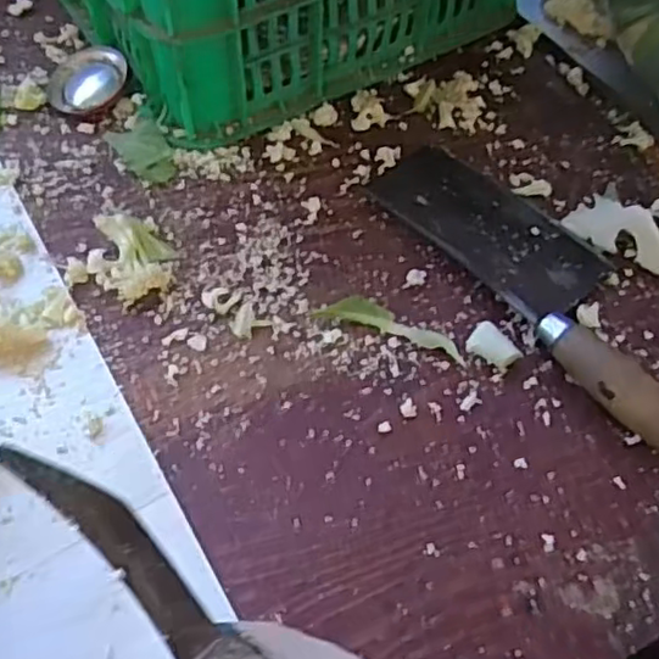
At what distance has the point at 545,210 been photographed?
55.0 centimetres

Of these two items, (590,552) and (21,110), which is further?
(21,110)

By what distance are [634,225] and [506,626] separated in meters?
0.269

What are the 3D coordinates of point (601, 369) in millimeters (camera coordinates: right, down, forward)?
(157, 23, 451)

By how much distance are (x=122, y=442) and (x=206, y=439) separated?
48 millimetres

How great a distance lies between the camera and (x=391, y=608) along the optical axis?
0.417 meters

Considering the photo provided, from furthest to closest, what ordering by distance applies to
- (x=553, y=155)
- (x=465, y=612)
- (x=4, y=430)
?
(x=553, y=155) > (x=4, y=430) > (x=465, y=612)

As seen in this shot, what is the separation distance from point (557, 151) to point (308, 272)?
0.714ft

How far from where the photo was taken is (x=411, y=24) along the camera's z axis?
603 millimetres

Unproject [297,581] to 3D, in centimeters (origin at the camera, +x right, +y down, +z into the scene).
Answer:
(-1.7, 13.3, 42.5)

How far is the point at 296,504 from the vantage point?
44.4cm

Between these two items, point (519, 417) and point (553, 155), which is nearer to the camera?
point (519, 417)

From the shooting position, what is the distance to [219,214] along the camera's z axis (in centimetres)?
54.8

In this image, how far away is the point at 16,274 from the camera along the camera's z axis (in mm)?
515

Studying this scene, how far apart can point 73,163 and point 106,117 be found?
4.9cm

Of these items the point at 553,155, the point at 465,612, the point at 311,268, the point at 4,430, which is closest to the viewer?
the point at 465,612

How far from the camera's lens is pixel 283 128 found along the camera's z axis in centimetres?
58.4

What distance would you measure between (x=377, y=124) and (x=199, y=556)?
338 millimetres

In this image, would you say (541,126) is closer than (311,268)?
No

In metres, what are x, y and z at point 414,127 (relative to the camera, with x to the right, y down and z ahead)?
(0.066, -0.156, 0.594)

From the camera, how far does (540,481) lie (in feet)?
1.473

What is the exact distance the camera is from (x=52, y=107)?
596mm

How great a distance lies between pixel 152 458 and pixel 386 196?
0.241 metres
